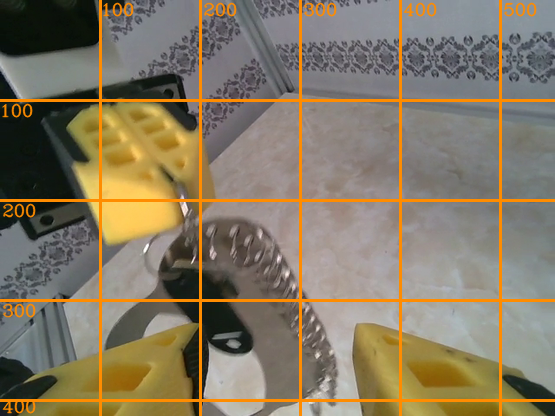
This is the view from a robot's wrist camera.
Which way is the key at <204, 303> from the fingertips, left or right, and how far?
Left by 1.2 in
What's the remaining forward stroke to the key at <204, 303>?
1.5 in
